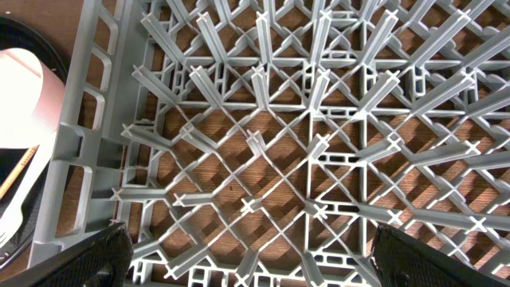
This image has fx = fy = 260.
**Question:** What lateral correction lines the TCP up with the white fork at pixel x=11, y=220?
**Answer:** left by 28.7 centimeters

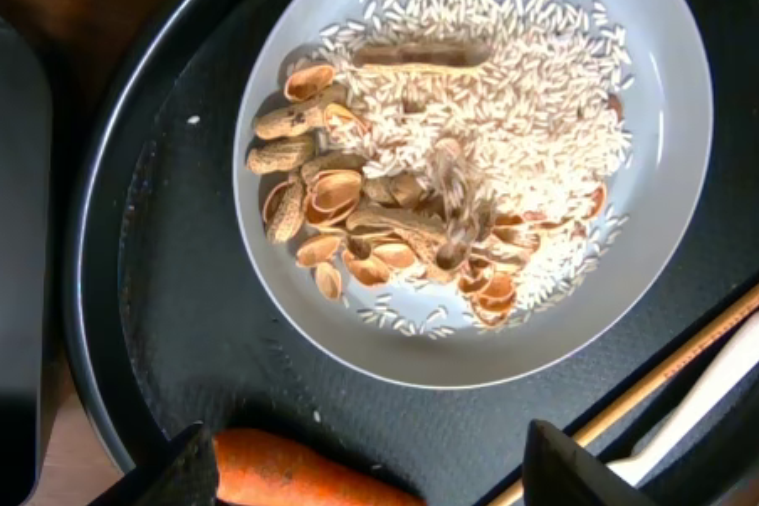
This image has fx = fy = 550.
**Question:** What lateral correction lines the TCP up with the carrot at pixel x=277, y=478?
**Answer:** left by 4.0 centimeters

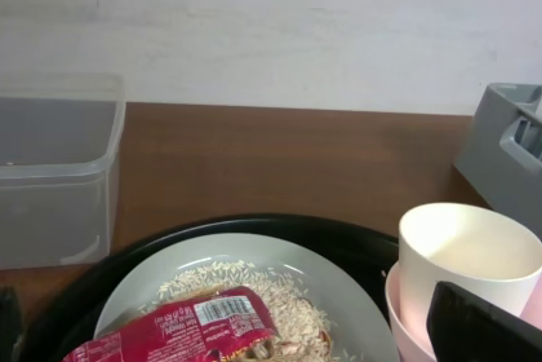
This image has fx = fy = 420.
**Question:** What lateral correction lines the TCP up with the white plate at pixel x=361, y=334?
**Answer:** right by 8.9 centimeters

